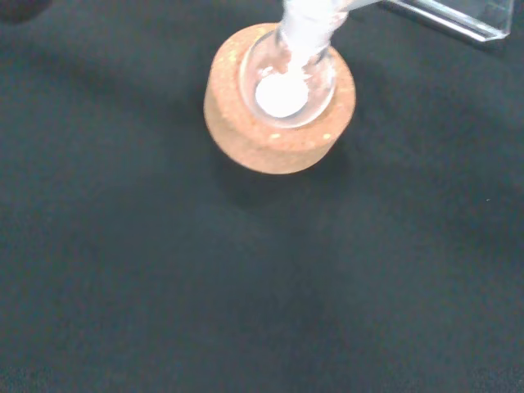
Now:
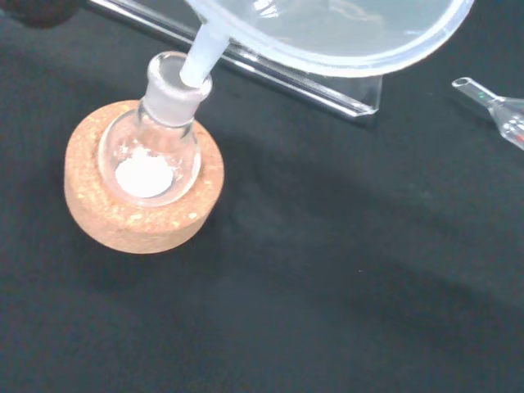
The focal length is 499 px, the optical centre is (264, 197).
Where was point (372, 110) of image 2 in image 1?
[503, 34]
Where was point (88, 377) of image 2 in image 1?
[234, 281]
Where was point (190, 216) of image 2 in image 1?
[324, 137]
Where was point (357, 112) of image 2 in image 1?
[485, 37]
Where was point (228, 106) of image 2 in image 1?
[352, 31]
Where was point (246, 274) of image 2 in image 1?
[372, 197]
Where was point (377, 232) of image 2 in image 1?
[505, 162]
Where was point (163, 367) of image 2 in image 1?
[298, 277]
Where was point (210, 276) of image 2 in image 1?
[338, 197]
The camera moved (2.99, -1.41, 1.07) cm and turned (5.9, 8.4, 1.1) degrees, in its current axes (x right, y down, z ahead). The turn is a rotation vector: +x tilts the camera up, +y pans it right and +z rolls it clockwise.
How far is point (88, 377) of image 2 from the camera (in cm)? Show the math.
Match in image 1: (234, 281)
Lens distortion: small
Corrected for the turn = (234, 281) rotated by (-5.9, -8.4, -1.1) degrees = (160, 339)
Shift in x = 160 − 88 = 72 px
Pixels from centre = 160 − 264 = -104 px
Depth = (focal length × move right − pixels from centre × move ahead) ÷ shift = (499 × 2.99 − (-104) × 1.07) ÷ 72 = (1492.01 − (-111.28)) ÷ 72 = 1603.29 ÷ 72 = 22.3 cm
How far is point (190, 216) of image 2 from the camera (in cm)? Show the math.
Match in image 1: (324, 137)
Lens distortion: small
Corrected for the turn = (324, 137) rotated by (-5.9, -8.4, -1.1) degrees = (250, 189)
Shift in x = 250 − 190 = 60 px
Pixels from centre = 250 − 264 = -14 px
Depth = (focal length × move right − pixels from centre × move ahead) ÷ shift = (499 × 2.99 − (-14) × 1.07) ÷ 60 = (1492.01 − (-14.98)) ÷ 60 = 1506.99 ÷ 60 = 25.1 cm
